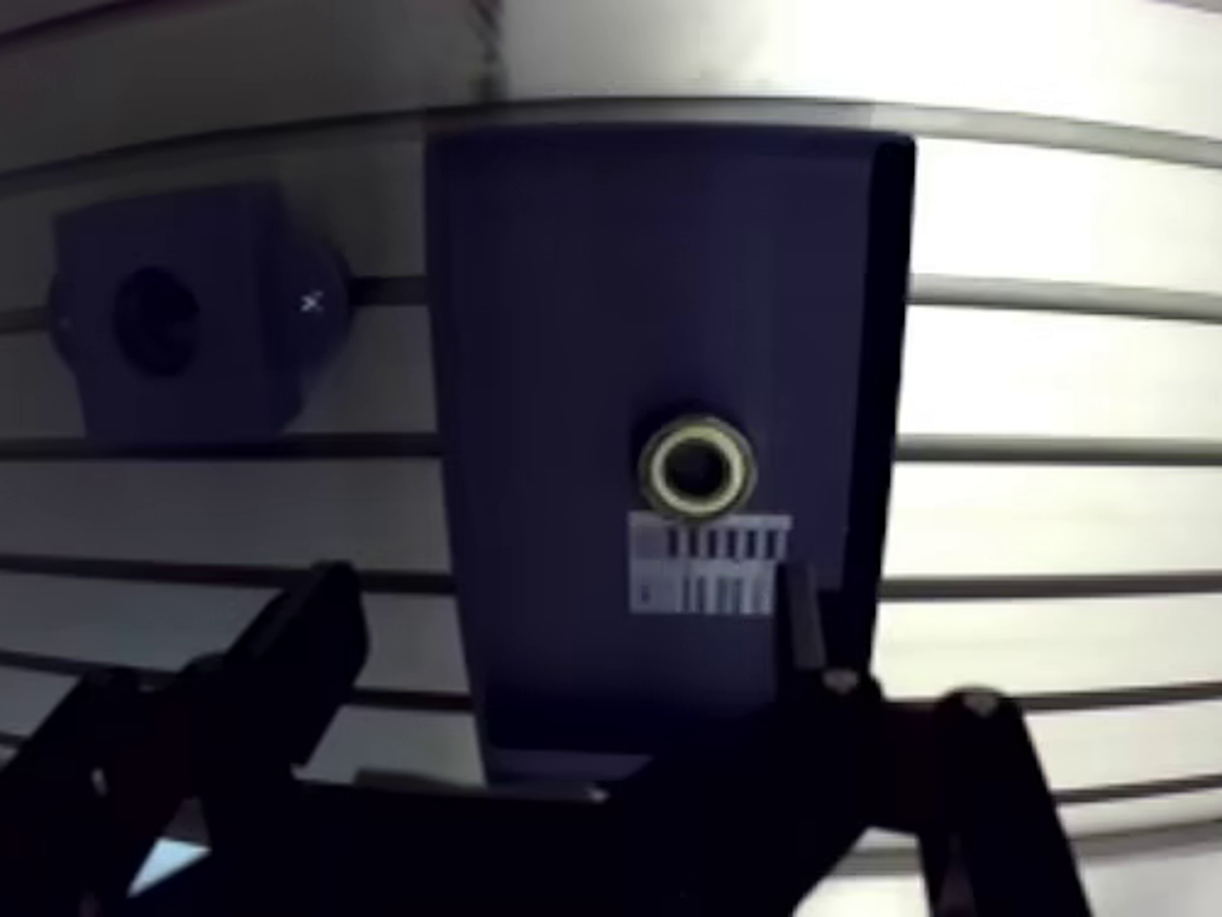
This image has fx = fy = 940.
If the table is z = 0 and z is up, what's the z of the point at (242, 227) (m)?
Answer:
The point at (242, 227) is 0.024 m above the table.
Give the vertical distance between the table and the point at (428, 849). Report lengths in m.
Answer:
Relative to the table, the height of the point at (428, 849) is 0.198 m.
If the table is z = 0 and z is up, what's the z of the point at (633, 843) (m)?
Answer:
Measured up from the table, the point at (633, 843) is at 0.195 m.
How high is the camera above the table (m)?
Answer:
The camera is 0.266 m above the table.
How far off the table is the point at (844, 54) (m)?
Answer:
The point at (844, 54) is 0.000 m above the table.
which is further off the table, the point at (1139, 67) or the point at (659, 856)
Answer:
Of the point at (1139, 67) and the point at (659, 856), the point at (659, 856) is higher.
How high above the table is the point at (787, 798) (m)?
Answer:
The point at (787, 798) is 0.182 m above the table.
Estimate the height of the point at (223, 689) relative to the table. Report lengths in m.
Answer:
Relative to the table, the height of the point at (223, 689) is 0.165 m.
